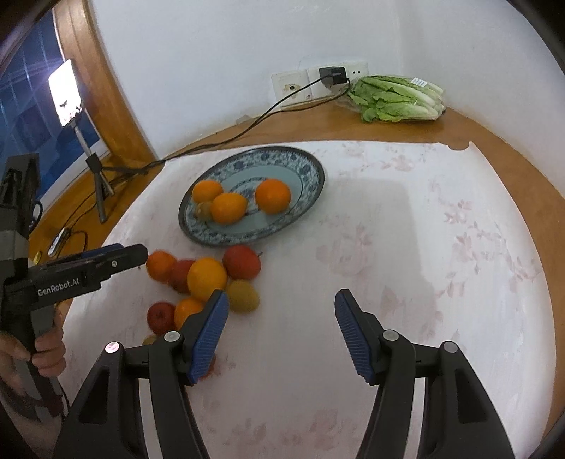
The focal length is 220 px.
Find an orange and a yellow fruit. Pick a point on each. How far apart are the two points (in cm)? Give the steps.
Orange: at (273, 193), depth ≈ 19.9 cm
Yellow fruit: at (242, 295), depth ≈ 14.9 cm
Gap in the image plane ≈ 8.4 cm
Depth gap = 19.9 - 14.9 = 5.0 cm
Distance = √(gap in the image plane² + depth gap²) = √(8.4² + 5.0²) = 9.8 cm
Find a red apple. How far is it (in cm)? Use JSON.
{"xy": [161, 313], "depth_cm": 14.6}
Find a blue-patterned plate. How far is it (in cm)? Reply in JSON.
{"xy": [240, 174], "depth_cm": 28.5}
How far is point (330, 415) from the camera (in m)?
0.103
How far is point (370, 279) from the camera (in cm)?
15.9
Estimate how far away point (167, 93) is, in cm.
35.3
